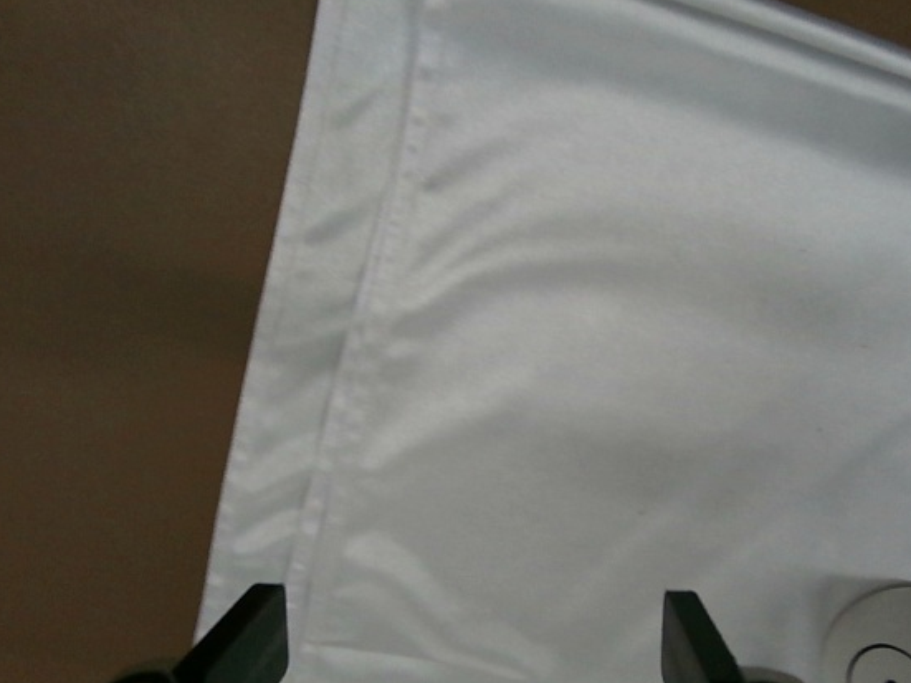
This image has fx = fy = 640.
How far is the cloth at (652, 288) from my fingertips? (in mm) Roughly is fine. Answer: About 193mm from the cloth.
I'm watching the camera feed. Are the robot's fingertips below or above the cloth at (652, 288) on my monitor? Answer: In the picture, the robot's fingertips are below the cloth at (652, 288).
